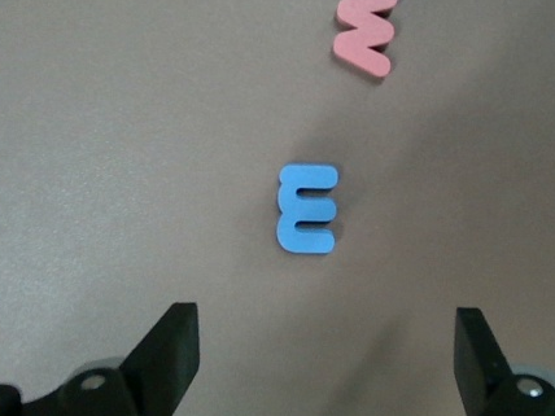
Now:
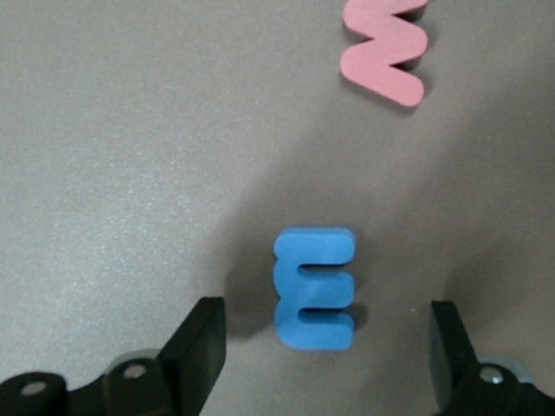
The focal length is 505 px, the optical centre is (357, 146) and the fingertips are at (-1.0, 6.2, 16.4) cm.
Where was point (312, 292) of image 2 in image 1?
[305, 208]
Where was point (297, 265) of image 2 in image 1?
[295, 188]
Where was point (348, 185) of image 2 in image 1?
[333, 133]
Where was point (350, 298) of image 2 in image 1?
[334, 214]
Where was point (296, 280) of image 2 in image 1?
[294, 200]
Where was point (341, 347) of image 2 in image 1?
[326, 251]
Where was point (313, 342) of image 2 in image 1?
[305, 247]
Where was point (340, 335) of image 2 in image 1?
[325, 241]
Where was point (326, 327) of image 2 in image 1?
[315, 235]
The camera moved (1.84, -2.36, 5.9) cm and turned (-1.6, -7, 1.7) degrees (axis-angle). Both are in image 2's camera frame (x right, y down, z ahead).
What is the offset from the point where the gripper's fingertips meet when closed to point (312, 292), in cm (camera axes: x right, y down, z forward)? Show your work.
Match in image 1: (305, 208)
Lens distortion: small
Corrected for the turn = (305, 208) rotated by (1.6, 7, -1.7) degrees = (369, 194)
Shift in y = 194 - 292 = -98 px
Pixels from centre = 194 - 146 = 48 px
Depth = (focal length * move down - pixels from centre * move ahead) / shift = (505 * (-2.36) - 48 * 5.9) / (-98) = (-1191.8 - 283.2) / (-98) = -1475 / (-98) = 15.1 cm
Right of the camera = (x - centre x) * depth / focal length = (312 - 357) * 15.1 / 505 = -1.3 cm
Down from the camera = (y - centre y) * depth / focal length = (292 - 146) * 15.1 / 505 = 4.4 cm
Offset = (right, down, depth) - fingertips = (-1.3, 4.4, 15.1) - (-1.0, 6.2, 16.4) = (-0.3, -1.8, -1.3) cm
Would the fingertips close on that exact spot? no
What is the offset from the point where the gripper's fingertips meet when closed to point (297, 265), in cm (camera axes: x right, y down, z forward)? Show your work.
Match in image 1: (295, 188)
Lens distortion: small
Corrected for the turn = (295, 188) rotated by (1.6, 7, -1.7) degrees = (358, 174)
Shift in y = 174 - 265 = -91 px
Pixels from centre = 174 - 146 = 28 px
Depth = (focal length * move down - pixels from centre * move ahead) / shift = (505 * (-2.36) - 28 * 5.9) / (-91) = (-1191.8 - 165.2) / (-91) = -1357 / (-91) = 14.9 cm
Right of the camera = (x - centre x) * depth / focal length = (297 - 357) * 14.9 / 505 = -1.8 cm
Down from the camera = (y - centre y) * depth / focal length = (265 - 146) * 14.9 / 505 = 3.5 cm
Offset = (right, down, depth) - fingertips = (-1.8, 3.5, 14.9) - (-1.0, 6.2, 16.4) = (-0.8, -2.7, -1.5) cm
Would the fingertips close on that exact spot? no
